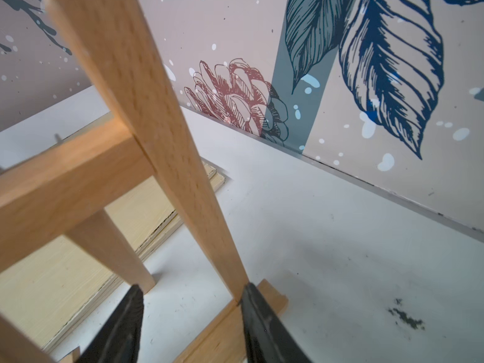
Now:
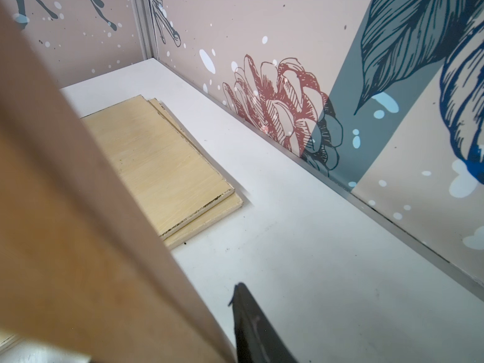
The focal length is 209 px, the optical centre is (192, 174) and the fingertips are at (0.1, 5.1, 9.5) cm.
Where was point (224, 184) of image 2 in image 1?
[207, 167]
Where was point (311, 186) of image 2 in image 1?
[273, 155]
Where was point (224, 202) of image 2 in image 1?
[211, 181]
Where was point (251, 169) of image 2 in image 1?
[225, 152]
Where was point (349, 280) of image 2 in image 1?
[311, 214]
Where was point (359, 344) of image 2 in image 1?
[326, 253]
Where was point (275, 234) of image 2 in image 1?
[254, 196]
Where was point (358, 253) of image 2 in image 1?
[315, 194]
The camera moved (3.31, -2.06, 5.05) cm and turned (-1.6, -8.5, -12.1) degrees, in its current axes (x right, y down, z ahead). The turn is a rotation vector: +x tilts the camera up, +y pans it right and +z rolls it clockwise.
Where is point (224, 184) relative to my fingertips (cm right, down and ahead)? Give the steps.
In image 1: (207, 167)
Lens distortion: small
With the camera's turn undone = (207, 167) rotated by (1.6, 8.5, 12.1) degrees = (240, 168)
Shift in x = 240 - 224 = 16 px
Pixels from centre = 240 - 192 = 48 px
Depth = (focal length * move right - pixels from centre * move ahead) / shift = (209 * 3.31 - 48 * 5.05) / 16 = (691.79 - 242.4) / 16 = 449.39 / 16 = 28.1 cm
Right of the camera = (x - centre x) * depth / focal length = (224 - 192) * 28.1 / 209 = 4.3 cm
Down from the camera = (y - centre y) * depth / focal length = (184 - 174) * 28.1 / 209 = 1.3 cm
Offset = (right, down, depth) - fingertips = (4.3, 1.3, 28.1) - (0.1, 5.1, 9.5) = (4.2, -3.8, 18.6) cm
Would closing now pinch that exact spot? no
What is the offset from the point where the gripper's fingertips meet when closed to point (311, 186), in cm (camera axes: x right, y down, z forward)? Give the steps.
In image 1: (273, 155)
Lens distortion: small, but non-square pixels can throw off triangulation
Depth by eye: about 29.7 cm
Right of the camera = (x - centre x) * depth / focal length = (311 - 192) * 29.7 / 209 = 16.9 cm
Down from the camera = (y - centre y) * depth / focal length = (186 - 174) * 29.7 / 209 = 1.7 cm
Offset = (right, down, depth) - fingertips = (16.9, 1.7, 29.7) - (0.1, 5.1, 9.5) = (16.8, -3.4, 20.2) cm
Would closing now pinch that exact spot? no
